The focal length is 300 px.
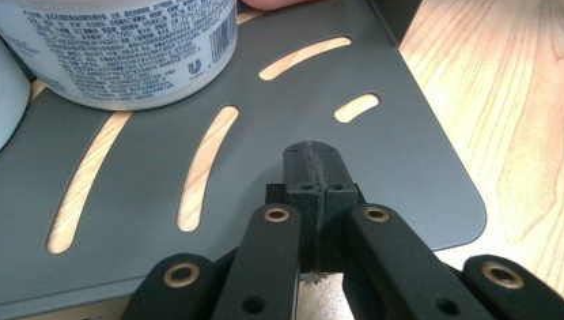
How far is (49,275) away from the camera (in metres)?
0.089

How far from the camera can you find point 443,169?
121mm

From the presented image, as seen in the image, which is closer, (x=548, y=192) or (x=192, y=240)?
(x=192, y=240)

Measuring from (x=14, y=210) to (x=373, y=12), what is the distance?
19.0 centimetres

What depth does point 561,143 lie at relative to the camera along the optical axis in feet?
0.445

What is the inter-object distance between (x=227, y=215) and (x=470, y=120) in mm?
119

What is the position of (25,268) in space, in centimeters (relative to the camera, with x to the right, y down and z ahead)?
(-7.9, 3.3, 9.0)

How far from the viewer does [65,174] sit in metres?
0.106

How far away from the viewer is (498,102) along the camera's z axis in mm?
145

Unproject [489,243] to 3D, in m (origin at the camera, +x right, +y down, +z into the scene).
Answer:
(0.077, 0.031, 0.108)

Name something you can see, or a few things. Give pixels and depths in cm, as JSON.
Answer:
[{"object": "white jar", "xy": [121, 51], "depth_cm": 9.5}]

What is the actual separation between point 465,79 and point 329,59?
2.81 inches

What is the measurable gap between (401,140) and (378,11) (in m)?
0.085

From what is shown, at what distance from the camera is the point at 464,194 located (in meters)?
0.116

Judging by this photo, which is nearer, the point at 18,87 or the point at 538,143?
the point at 18,87

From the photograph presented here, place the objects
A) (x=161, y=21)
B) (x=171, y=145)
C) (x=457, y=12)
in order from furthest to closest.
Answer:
(x=457, y=12)
(x=171, y=145)
(x=161, y=21)

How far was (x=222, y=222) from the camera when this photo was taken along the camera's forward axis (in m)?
0.103

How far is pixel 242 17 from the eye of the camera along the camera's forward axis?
159mm
